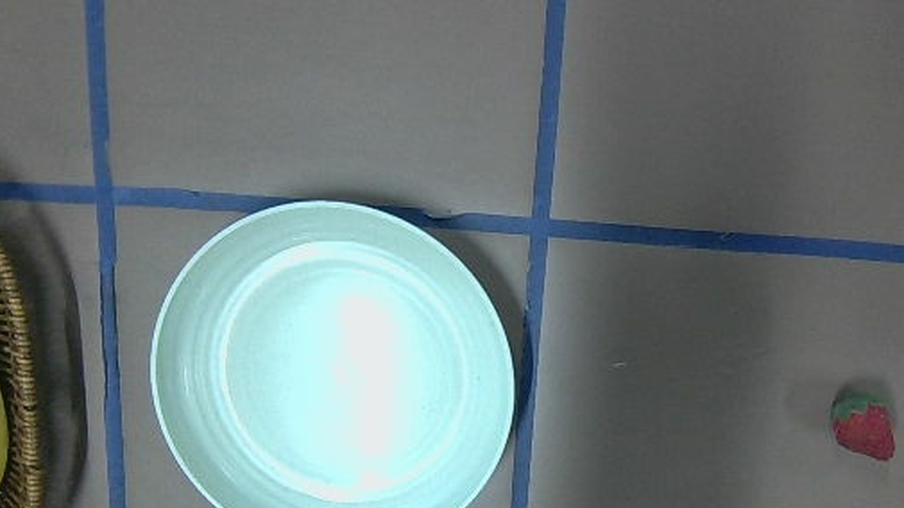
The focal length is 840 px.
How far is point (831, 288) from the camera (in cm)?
45.8
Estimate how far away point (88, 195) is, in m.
0.45
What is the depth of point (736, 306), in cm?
46.1
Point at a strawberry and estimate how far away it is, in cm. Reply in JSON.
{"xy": [860, 415], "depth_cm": 44.6}
